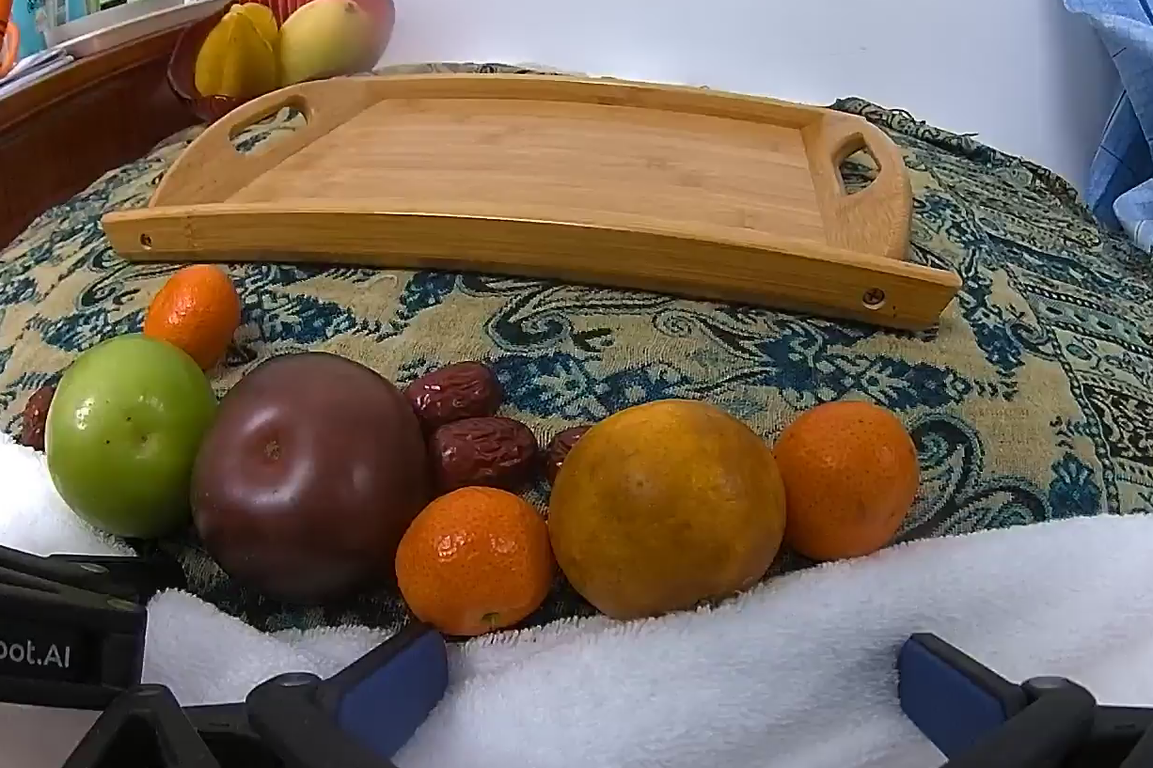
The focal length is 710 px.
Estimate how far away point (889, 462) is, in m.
0.165
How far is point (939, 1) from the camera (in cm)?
58.5
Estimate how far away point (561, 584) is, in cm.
16.5
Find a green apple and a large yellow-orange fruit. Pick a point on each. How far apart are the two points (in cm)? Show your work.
Green apple: pixel (134, 409), depth ~ 14.5 cm
Large yellow-orange fruit: pixel (667, 506), depth ~ 13.8 cm
Gap across the image ~ 14.1 cm
Depth gap = 14.5 - 13.8 = 0.7 cm
Straight-line distance = sqrt(gap across the image**2 + depth gap**2) = sqrt(14.1**2 + 0.7**2) = 14.1 cm
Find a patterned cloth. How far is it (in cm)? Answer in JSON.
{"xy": [1064, 391], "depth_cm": 24.8}
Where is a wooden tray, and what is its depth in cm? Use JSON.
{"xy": [687, 192], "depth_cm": 31.6}
